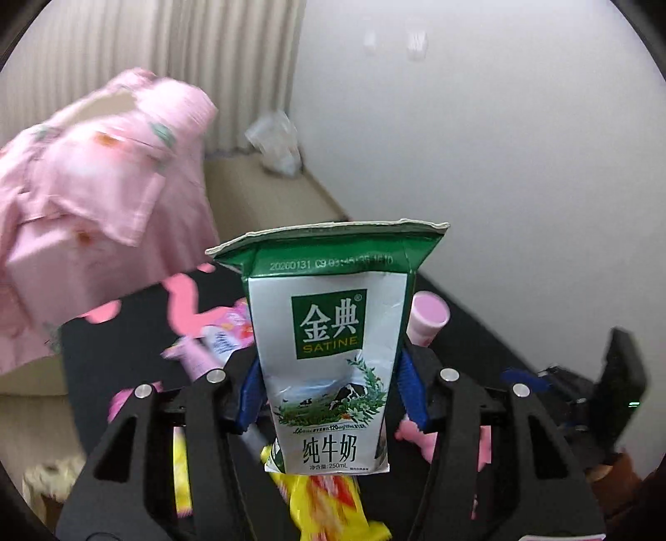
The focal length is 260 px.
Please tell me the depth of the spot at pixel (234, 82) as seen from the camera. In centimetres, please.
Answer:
That's 148.6 cm.
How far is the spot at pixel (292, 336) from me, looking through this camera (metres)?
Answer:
Looks like 0.084 m.
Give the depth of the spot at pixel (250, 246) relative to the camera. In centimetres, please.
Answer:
Its depth is about 8.4 cm.
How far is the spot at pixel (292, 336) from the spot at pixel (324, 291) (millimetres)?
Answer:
About 19 mm, straight-line.
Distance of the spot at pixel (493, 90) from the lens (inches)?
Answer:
About 18.5 in.
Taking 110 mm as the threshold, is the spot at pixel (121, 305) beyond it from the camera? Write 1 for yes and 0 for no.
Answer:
1
